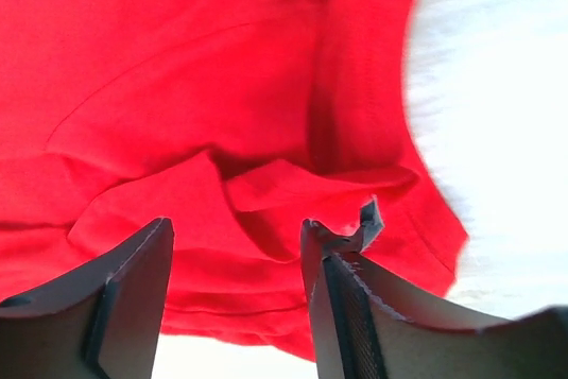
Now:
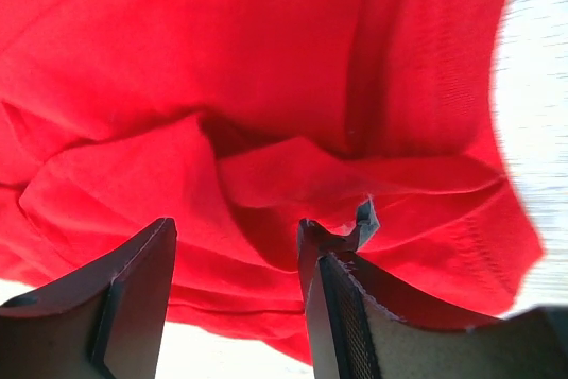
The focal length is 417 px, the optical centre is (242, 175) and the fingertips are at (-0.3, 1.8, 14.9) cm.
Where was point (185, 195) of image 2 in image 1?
[200, 209]
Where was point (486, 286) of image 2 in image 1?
[430, 266]
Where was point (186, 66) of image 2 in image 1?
[198, 119]
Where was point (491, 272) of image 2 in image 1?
[431, 255]
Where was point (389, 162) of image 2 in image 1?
[346, 174]
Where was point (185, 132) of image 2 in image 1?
[199, 163]
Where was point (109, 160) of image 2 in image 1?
[142, 191]
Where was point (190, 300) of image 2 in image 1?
[206, 306]
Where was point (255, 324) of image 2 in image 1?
[259, 323]
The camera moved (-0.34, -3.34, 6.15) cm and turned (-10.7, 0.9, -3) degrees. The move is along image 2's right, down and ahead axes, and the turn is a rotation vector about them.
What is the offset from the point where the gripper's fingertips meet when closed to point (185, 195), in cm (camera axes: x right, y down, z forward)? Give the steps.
In image 1: (200, 209)
Lens distortion: small
Corrected for the turn = (200, 209) rotated by (10.7, -0.9, 3) degrees = (194, 128)
Parallax in y = 128 − 195 = -67 px
Pixels from centre = 128 − 175 = -47 px
Depth = (focal length × move down − pixels from centre × move ahead) / parallax = (417 × (-3.34) − (-47) × 6.15) / (-67) = (-1392.78 − (-289.05)) / (-67) = -1103.73 / (-67) = 16.5 cm
Right of the camera = (x − centre x) × depth / focal length = (185 − 242) × 16.5 / 417 = -2.3 cm
Down from the camera = (y − centre y) × depth / focal length = (195 − 175) × 16.5 / 417 = 0.8 cm
From the fingertips = (right, down, depth) − fingertips = (-2.3, 0.8, 16.5) − (-0.3, 1.8, 14.9) = (-2.0, -1.0, 1.6) cm
Is that point where the fingertips would close? no
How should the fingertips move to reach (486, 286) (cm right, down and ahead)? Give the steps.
In image 1: (430, 266)
Lens distortion: small
Corrected for the turn = (430, 266) rotated by (10.7, -0.9, 3) degrees = (415, 196)
Parallax in y = 196 − 286 = -90 px
Pixels from centre = 196 − 175 = 21 px
Depth = (focal length × move down − pixels from centre × move ahead) / parallax = (417 × (-3.34) − 21 × 6.15) / (-90) = (-1392.78 − 129.15) / (-90) = -1521.93 / (-90) = 16.9 cm
Right of the camera = (x − centre x) × depth / focal length = (486 − 242) × 16.9 / 417 = 9.9 cm
Down from the camera = (y − centre y) × depth / focal length = (286 − 175) × 16.9 / 417 = 4.5 cm
From the fingertips = (right, down, depth) − fingertips = (9.9, 4.5, 16.9) − (-0.3, 1.8, 14.9) = (10.2, 2.7, 2.0) cm
Is that point where the fingertips would close? no
